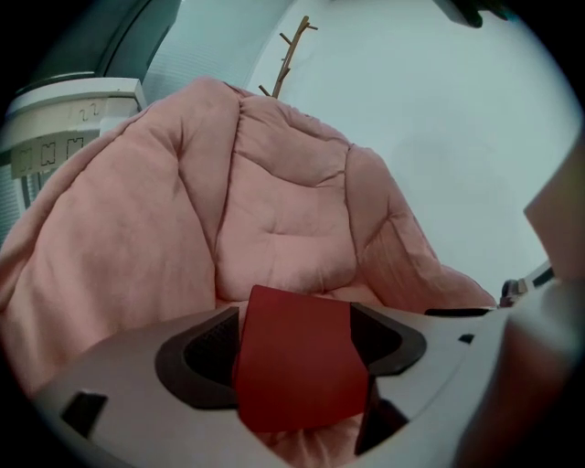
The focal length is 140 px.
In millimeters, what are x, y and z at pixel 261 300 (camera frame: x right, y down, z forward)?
(-42, 86, 168)

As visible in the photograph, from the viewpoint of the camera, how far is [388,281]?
27.5cm

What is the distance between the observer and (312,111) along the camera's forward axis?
0.60 meters

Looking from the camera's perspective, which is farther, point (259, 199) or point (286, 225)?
point (286, 225)

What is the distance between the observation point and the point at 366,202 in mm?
372

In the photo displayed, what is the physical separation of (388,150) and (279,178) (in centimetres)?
45.1

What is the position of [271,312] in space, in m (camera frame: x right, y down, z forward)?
(-0.029, 0.097, 0.158)

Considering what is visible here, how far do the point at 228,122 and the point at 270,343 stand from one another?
357mm

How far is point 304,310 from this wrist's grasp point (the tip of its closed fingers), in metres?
0.08

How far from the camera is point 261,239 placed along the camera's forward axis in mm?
262

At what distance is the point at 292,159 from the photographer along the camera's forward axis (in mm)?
312

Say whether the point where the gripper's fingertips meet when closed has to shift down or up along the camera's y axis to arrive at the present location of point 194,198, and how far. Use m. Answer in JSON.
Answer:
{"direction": "up", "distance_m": 0.101}

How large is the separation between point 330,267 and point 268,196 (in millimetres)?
214

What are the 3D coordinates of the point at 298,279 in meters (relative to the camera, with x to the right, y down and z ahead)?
(0.010, 0.093, 0.281)

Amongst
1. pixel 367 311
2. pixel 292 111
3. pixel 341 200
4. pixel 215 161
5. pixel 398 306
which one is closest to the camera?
pixel 367 311

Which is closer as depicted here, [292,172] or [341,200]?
[292,172]

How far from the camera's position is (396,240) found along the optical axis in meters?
0.30

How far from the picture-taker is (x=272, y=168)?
0.30m

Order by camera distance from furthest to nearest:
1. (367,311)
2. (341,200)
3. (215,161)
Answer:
(341,200), (215,161), (367,311)

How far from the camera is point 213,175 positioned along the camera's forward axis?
0.18 m

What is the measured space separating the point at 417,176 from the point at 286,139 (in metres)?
0.46

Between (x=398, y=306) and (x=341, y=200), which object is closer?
(x=398, y=306)

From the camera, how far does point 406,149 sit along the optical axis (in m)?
0.38

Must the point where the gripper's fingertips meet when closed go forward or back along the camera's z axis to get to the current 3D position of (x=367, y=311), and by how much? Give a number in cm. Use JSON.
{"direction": "back", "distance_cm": 2.1}

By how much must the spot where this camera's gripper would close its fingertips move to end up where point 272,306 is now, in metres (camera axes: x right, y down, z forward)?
(-0.035, 0.040, 0.056)

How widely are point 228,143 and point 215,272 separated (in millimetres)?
233

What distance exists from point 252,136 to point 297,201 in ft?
0.60
